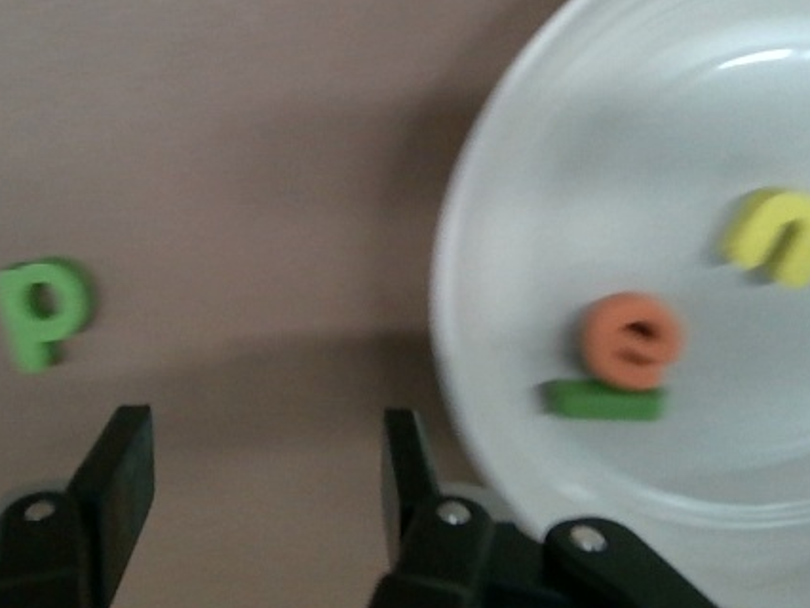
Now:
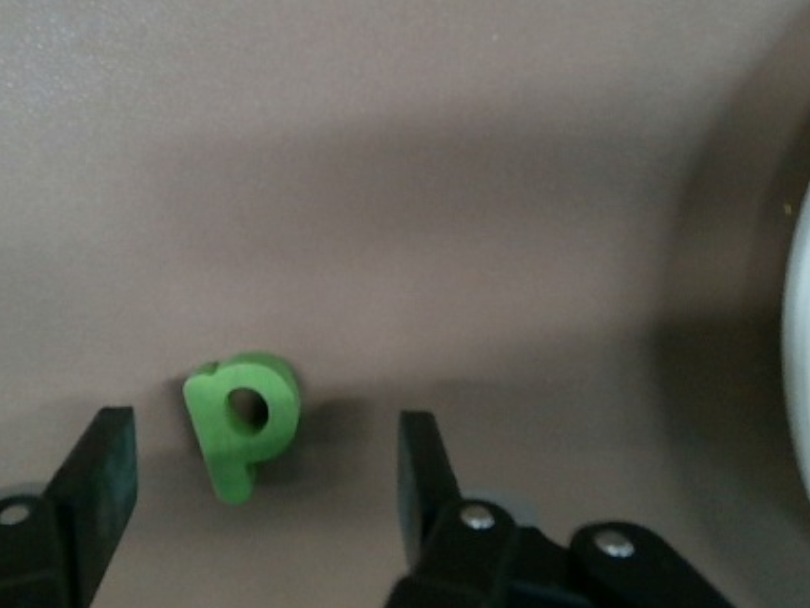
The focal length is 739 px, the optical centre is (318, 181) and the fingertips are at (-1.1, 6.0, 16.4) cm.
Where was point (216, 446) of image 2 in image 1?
[15, 327]
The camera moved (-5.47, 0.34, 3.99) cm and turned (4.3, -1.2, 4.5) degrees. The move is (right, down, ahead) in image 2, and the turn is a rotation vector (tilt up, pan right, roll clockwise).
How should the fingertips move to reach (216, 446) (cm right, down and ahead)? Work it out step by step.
Same point in image 1: (15, 327)
Lens distortion: small
Corrected for the turn = (15, 327) rotated by (-4.3, 1.2, -4.5) degrees = (42, 407)
Parallax in x = 42 - 216 = -174 px
Pixels from centre = 42 - 318 = -276 px
Depth = (focal length * move right - pixels from centre * move ahead) / parallax = (739 * (-5.47) - (-276) * 3.99) / (-174) = (-4042.33 - (-1101.24)) / (-174) = -2941.09 / (-174) = 16.9 cm
Right of the camera = (x - centre x) * depth / focal length = (216 - 318) * 16.9 / 739 = -2.3 cm
Down from the camera = (y - centre y) * depth / focal length = (446 - 181) * 16.9 / 739 = 6.1 cm
Offset = (right, down, depth) - fingertips = (-2.3, 6.1, 16.9) - (-1.1, 6.0, 16.4) = (-1.2, 0.1, 0.5) cm
Is that point where the fingertips would close? maybe
